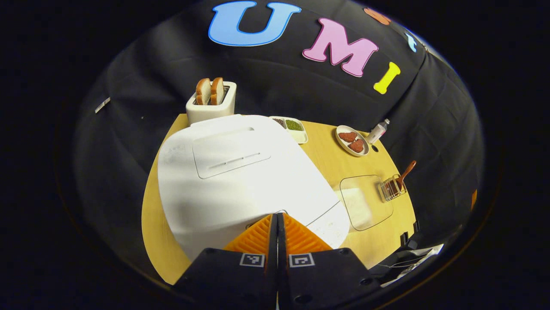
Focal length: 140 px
Prompt: Which lies at a shorter distance from the camera: the small bottle at <378, 130> or the rice cooker at <232, 172>?
Response: the rice cooker

Prompt: i need the depth for the divided dish at <294, 128>
Response: 21.8 inches

Prompt: Depth check: which is nearer the camera, the holder at <391, 188> or the spot at <254, 184>?
Response: the spot at <254, 184>

Prompt: Please estimate how far the plate at <352, 140> lies from the holder at <391, 188>.
Response: 13.3 inches

Prompt: From the camera's point of view, is the plate at <352, 140> or the spot at <249, 183> farther away?
Response: the plate at <352, 140>

Prompt: What distance separates the spot at <239, 108> from the divided dish at <294, 128>?
Response: 11.0 inches

Prompt: closest to cam between the spot at <239, 108> and the spot at <216, 145>?
Response: the spot at <216, 145>

